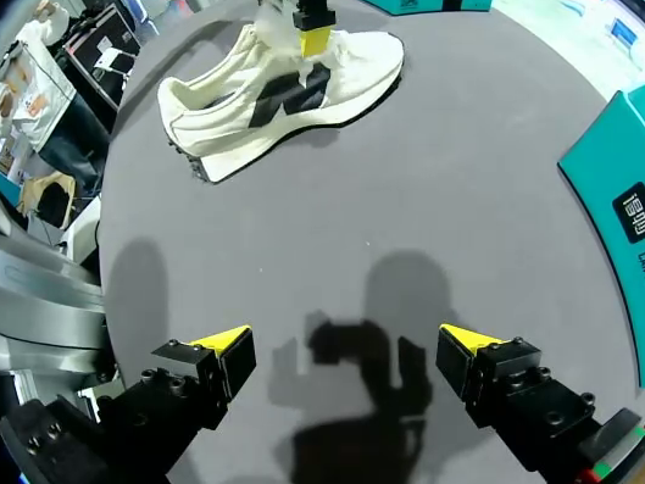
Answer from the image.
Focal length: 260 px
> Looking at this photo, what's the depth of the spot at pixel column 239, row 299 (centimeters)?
Depth: 22.9 centimeters.
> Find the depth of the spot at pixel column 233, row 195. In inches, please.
That's 10.4 inches.
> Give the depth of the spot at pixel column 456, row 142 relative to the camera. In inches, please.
9.4 inches, roughly.
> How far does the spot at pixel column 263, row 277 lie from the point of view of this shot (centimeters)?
23.1 centimeters.
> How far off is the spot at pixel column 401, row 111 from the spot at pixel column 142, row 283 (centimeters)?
Best guess: 36.9 centimeters.
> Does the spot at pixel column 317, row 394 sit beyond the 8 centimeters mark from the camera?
yes
